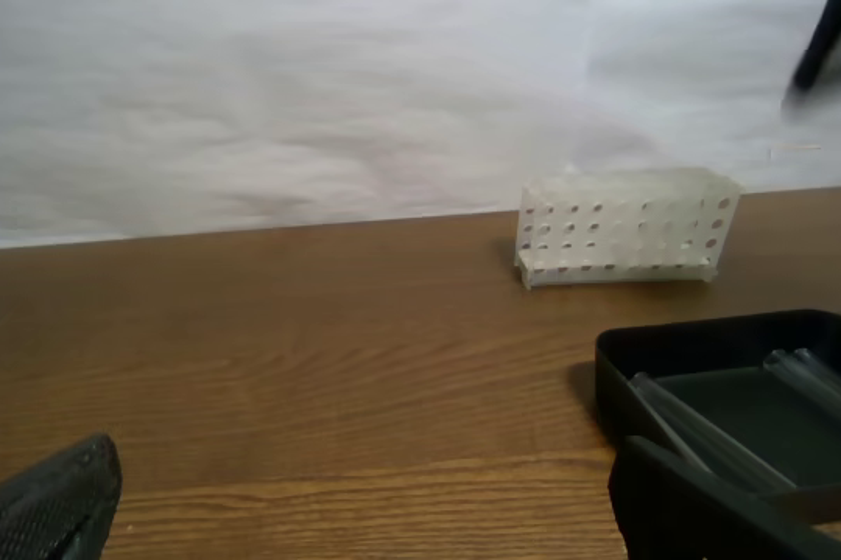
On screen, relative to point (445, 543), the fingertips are higher.
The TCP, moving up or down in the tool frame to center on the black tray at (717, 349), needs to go 12.5 centimetres down.
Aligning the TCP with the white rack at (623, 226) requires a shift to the right.
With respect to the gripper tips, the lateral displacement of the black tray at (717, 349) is 24.4 centimetres to the right.
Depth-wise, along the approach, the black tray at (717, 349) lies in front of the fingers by 23.1 centimetres.
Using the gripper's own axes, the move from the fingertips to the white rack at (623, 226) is 22.5 centimetres to the right, 8.2 centimetres down and 36.4 centimetres forward.
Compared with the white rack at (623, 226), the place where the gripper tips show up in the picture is lower.
